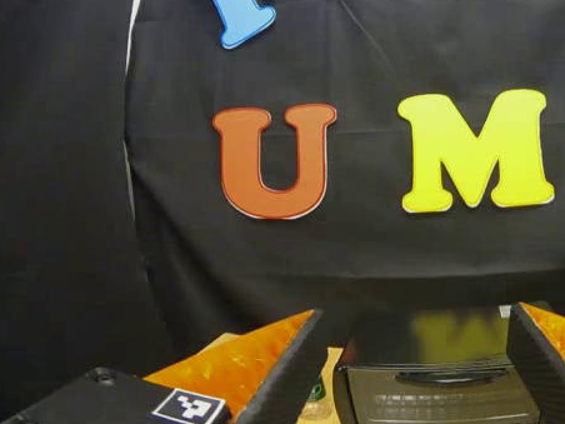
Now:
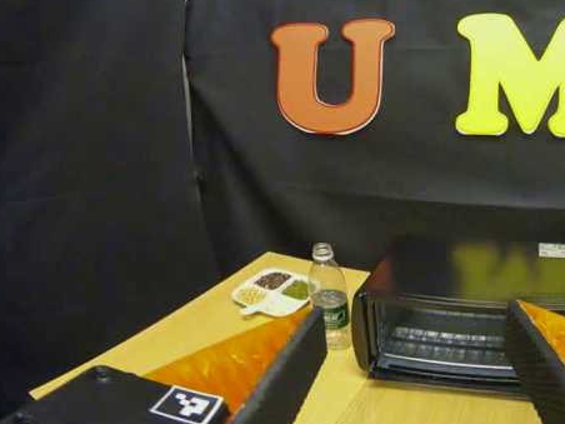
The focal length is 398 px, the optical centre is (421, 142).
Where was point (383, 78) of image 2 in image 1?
[327, 162]
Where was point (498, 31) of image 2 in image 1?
[437, 112]
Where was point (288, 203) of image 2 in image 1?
[240, 287]
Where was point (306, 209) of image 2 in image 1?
[260, 293]
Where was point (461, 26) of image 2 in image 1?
[402, 108]
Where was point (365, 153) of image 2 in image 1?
[315, 236]
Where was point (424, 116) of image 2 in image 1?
[370, 198]
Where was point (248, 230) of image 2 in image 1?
[202, 314]
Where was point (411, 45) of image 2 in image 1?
[354, 129]
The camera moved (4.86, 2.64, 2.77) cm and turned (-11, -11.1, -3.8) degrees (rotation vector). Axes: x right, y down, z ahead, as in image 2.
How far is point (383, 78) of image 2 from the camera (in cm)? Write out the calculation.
Match in image 1: (327, 162)
Lens distortion: too large to triangulate
Estimated depth ≈ 84.0 cm
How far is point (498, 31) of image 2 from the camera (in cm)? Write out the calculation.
Match in image 1: (437, 112)
Lens distortion: too large to triangulate
Estimated depth ≈ 77.9 cm
